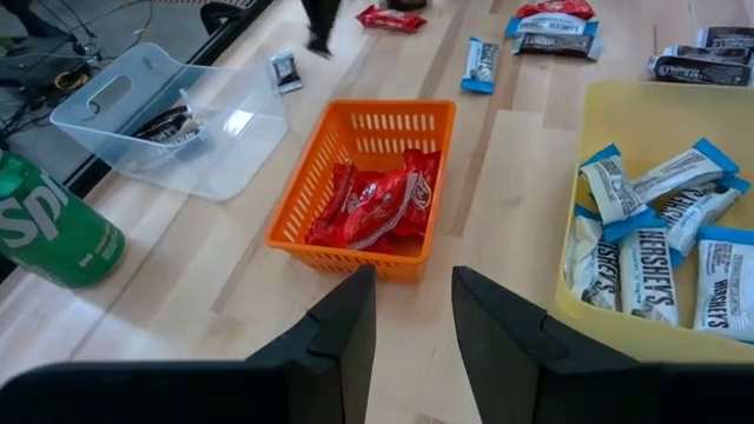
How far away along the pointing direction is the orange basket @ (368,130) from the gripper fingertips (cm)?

Approximately 25.6 centimetres.

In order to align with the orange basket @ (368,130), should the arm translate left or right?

Left.

